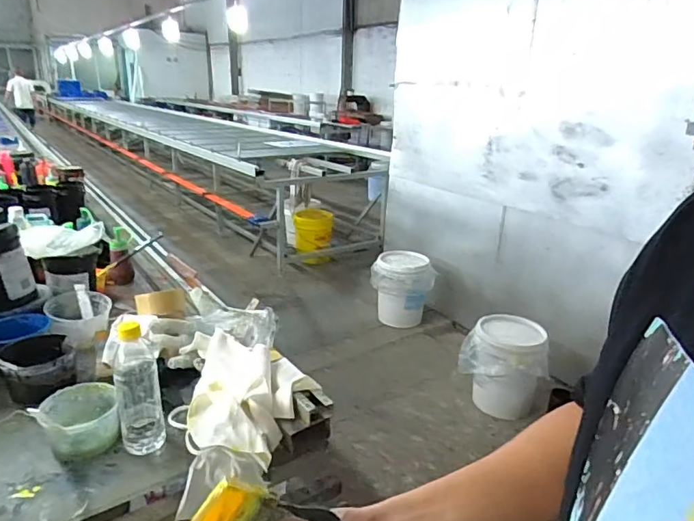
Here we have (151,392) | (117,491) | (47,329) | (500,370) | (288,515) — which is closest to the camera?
(288,515)

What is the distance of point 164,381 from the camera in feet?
3.10

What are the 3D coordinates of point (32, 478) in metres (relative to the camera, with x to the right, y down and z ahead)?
(-0.464, 0.322, 0.744)

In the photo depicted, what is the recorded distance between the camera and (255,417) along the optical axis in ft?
2.78

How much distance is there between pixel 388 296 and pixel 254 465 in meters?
2.09

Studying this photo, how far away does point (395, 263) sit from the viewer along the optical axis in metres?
2.78

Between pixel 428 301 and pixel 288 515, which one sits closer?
pixel 288 515

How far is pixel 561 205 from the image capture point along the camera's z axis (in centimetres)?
219.0

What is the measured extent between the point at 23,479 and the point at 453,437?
162.9 cm

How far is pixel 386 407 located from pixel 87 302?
1476mm

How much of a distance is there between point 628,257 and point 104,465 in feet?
5.96

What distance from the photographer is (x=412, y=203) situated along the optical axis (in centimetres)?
293.7

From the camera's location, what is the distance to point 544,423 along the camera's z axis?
455 millimetres

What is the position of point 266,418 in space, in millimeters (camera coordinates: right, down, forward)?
(-137, 269, 850)

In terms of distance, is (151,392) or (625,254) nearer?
(151,392)

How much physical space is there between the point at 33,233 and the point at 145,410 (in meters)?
0.63

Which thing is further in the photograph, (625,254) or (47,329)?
(625,254)

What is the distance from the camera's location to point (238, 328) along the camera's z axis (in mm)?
1058

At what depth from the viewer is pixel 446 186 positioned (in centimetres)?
283.2

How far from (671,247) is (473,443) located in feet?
6.28

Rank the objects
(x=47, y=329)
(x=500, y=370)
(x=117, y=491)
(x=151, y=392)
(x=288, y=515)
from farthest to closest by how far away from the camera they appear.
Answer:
1. (x=500, y=370)
2. (x=47, y=329)
3. (x=151, y=392)
4. (x=117, y=491)
5. (x=288, y=515)

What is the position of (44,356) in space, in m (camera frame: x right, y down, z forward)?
(-0.580, 0.184, 0.965)

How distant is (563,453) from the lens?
42.5 centimetres
